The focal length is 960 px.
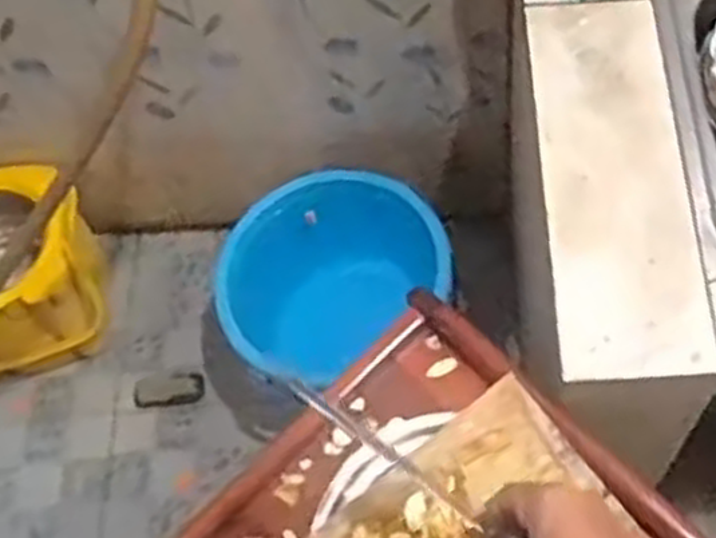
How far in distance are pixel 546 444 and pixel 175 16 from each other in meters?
0.74

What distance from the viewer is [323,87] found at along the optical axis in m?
1.25

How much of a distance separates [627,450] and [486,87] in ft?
1.92

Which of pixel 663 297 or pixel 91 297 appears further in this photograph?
pixel 91 297

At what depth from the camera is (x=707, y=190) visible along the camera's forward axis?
830 millimetres

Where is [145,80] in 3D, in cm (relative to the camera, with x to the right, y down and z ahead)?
(-27.5, -24.8, 127.7)

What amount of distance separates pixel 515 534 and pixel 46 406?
119.3cm

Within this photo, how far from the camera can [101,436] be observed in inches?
60.59

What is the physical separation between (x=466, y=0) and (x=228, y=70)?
340mm

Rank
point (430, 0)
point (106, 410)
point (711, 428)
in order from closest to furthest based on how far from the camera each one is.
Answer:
point (430, 0)
point (711, 428)
point (106, 410)

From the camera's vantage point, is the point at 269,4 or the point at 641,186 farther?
the point at 269,4

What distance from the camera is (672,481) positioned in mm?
1363

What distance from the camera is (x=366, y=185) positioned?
4.323 feet

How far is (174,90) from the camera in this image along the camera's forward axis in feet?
4.24

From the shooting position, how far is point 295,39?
1.17 meters

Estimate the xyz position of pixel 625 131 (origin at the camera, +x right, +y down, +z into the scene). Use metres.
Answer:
(0.247, -0.126, 0.857)

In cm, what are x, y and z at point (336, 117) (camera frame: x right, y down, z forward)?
(-2.8, -20.9, 131.7)

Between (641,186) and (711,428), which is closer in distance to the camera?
(641,186)

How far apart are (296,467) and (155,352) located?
0.74m

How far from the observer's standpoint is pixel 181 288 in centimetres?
158.6

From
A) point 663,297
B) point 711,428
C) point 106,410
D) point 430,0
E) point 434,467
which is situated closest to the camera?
point 434,467

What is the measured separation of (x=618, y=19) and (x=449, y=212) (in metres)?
0.59

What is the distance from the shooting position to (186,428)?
1522 millimetres
